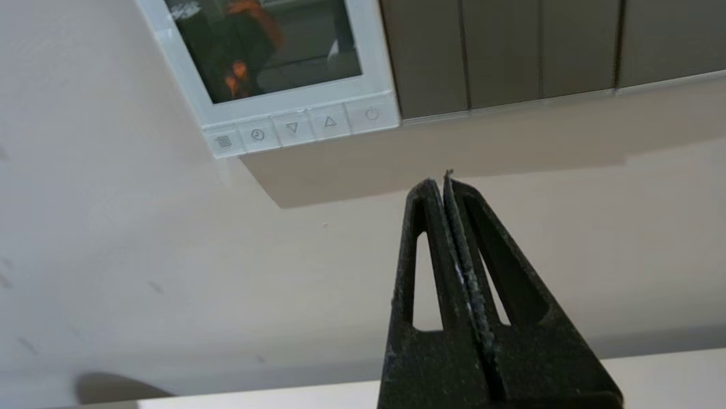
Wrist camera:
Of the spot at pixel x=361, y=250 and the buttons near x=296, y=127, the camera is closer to the buttons near x=296, y=127.
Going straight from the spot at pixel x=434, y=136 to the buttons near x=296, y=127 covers 6.1 cm.
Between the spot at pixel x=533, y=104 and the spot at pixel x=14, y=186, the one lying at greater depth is the spot at pixel x=14, y=186.
